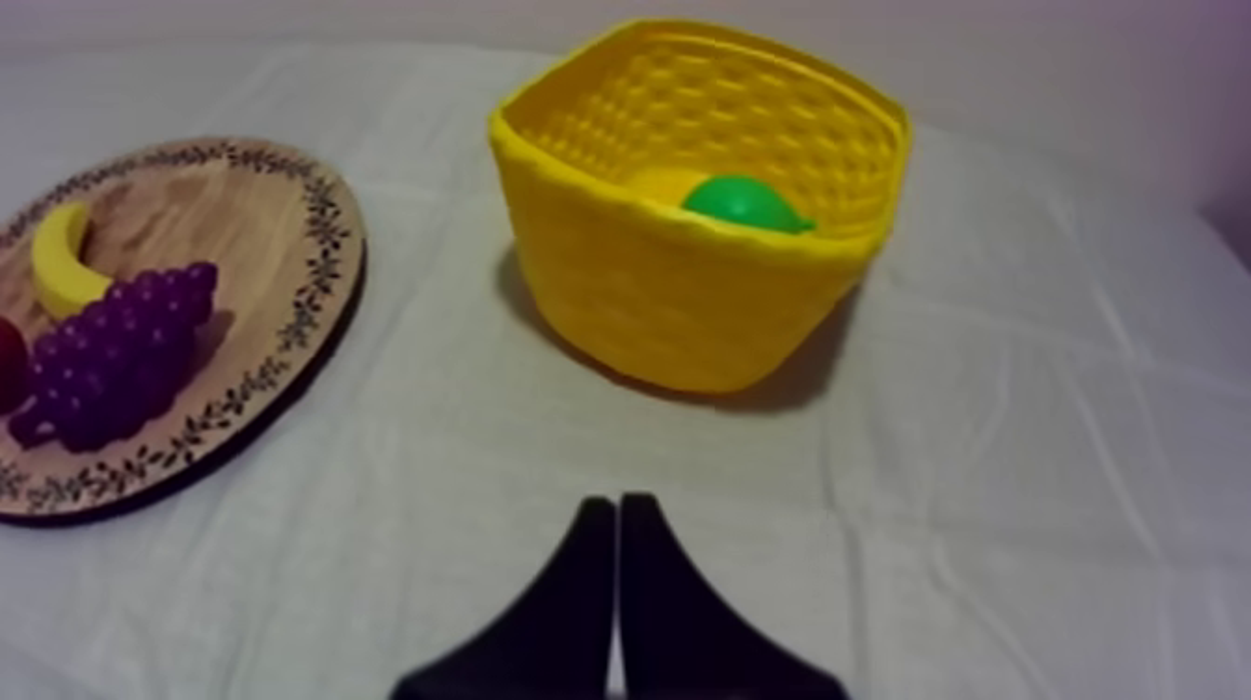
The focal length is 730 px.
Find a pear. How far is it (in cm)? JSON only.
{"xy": [745, 203], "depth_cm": 38.2}
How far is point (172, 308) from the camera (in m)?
0.278
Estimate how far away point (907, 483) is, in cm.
33.1
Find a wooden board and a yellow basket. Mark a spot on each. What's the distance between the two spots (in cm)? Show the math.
Wooden board: pixel (224, 207), depth: about 39.0 cm
Yellow basket: pixel (671, 298), depth: about 29.6 cm
Difference in the image plane: about 28.2 cm
Depth difference = 39.0 - 29.6 = 9.4 cm
Total distance = sqrt(difference in the image plane^2 + depth difference^2) = sqrt(28.2^2 + 9.4^2) = 29.7 cm
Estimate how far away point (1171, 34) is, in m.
0.528
